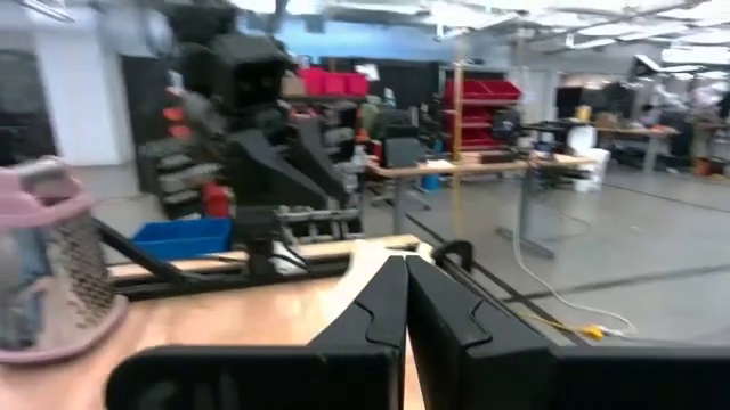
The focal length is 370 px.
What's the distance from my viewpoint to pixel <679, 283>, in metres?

Approx. 2.467 metres

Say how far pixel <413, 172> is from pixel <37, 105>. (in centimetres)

Approx. 463.8 centimetres

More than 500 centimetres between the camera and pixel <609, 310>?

No

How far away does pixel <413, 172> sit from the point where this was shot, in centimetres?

Approx. 233.3 centimetres

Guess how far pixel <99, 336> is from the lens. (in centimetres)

Approx. 51.7 centimetres

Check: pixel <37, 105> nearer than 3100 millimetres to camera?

No

